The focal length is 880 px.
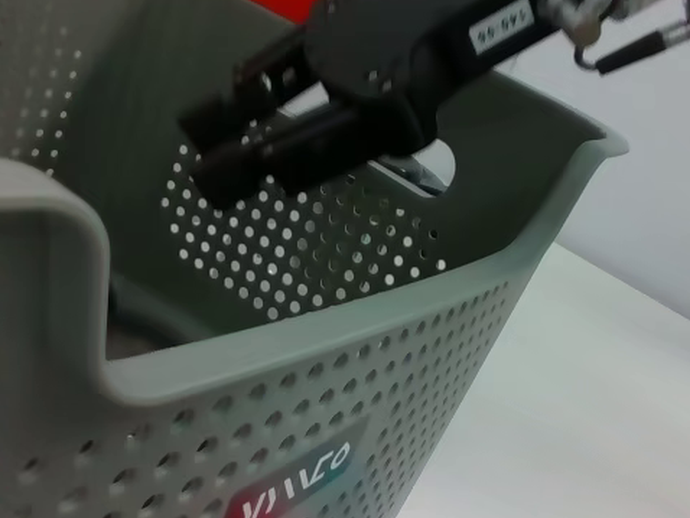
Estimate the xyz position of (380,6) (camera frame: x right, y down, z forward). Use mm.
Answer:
(12, -87, 306)

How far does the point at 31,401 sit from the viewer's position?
0.418 feet

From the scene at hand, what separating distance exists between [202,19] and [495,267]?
0.780ft

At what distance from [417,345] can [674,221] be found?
0.68 meters

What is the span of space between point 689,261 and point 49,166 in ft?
2.09

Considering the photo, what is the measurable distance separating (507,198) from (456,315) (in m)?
0.12

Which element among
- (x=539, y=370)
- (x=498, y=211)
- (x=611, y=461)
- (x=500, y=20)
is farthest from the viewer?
(x=539, y=370)

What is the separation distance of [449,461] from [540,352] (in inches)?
7.89

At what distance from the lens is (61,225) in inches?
4.19

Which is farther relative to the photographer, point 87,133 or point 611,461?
point 611,461

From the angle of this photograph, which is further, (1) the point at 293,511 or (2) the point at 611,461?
(2) the point at 611,461

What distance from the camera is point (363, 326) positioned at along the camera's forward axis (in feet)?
0.61

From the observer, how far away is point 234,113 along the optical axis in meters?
0.35

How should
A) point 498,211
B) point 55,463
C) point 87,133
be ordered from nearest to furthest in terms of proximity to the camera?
point 55,463 → point 498,211 → point 87,133

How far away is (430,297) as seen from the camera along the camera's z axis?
219 mm

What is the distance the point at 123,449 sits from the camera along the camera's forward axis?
153 millimetres

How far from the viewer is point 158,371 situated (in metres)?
0.14

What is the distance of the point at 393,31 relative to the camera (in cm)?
29.8

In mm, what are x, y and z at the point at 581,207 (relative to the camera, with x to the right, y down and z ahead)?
(243, -54, 903)

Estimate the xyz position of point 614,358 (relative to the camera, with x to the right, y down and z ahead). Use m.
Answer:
(0.210, 0.078, 0.680)

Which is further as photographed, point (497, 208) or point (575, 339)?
point (575, 339)

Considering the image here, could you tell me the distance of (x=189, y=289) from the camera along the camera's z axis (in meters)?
0.46

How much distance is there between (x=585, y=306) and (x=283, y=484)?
591mm
